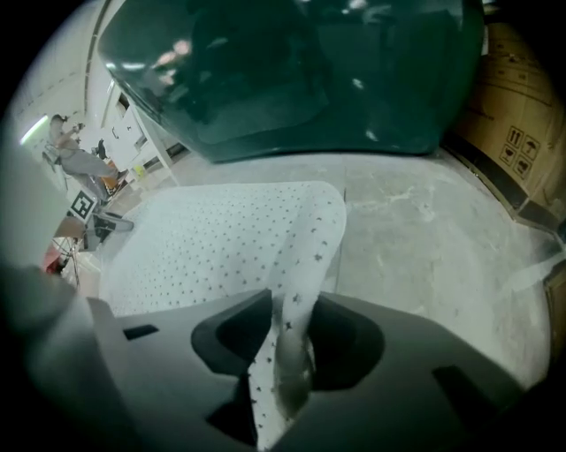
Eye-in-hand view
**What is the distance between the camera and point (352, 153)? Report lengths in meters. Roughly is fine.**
The depth is 0.27 m.

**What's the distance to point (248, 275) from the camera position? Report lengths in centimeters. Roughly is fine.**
About 13 cm.

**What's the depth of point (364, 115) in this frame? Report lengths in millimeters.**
Point (364, 115) sits about 189 mm away.

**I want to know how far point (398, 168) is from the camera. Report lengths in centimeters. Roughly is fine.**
Approximately 21 cm.

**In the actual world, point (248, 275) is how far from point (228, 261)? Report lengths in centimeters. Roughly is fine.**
Just about 3 cm.

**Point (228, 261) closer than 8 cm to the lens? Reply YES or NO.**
NO.

